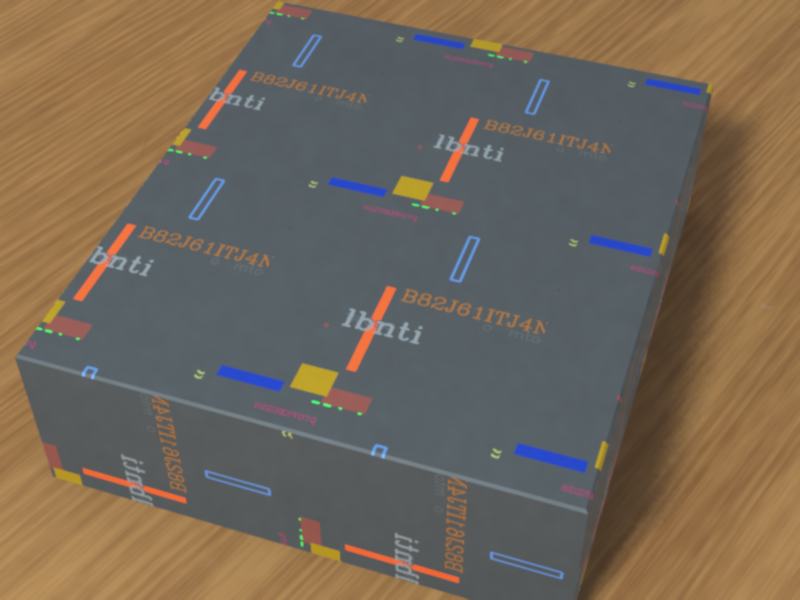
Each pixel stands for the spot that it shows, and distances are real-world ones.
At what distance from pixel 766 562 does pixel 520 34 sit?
288mm

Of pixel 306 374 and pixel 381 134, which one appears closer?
pixel 306 374

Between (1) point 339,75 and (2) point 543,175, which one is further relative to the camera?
(1) point 339,75

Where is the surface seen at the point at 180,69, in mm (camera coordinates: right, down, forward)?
(-97, -102, 578)

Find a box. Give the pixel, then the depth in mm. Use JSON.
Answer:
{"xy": [382, 303], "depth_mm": 394}

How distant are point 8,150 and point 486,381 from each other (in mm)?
264

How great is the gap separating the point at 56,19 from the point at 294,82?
18.8cm

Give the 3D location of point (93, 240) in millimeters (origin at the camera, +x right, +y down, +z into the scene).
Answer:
(-118, -23, 500)

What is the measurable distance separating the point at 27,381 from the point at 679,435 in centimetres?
20.9

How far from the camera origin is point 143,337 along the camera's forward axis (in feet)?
1.260

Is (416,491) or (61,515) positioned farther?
(61,515)

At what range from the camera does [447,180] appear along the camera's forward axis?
0.433 metres

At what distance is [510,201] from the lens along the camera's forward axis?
0.426m

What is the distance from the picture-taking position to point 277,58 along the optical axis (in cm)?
48.2

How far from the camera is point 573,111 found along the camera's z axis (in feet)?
1.507

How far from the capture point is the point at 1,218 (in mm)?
509

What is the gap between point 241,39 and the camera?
1.949ft

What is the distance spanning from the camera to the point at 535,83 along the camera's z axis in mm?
471
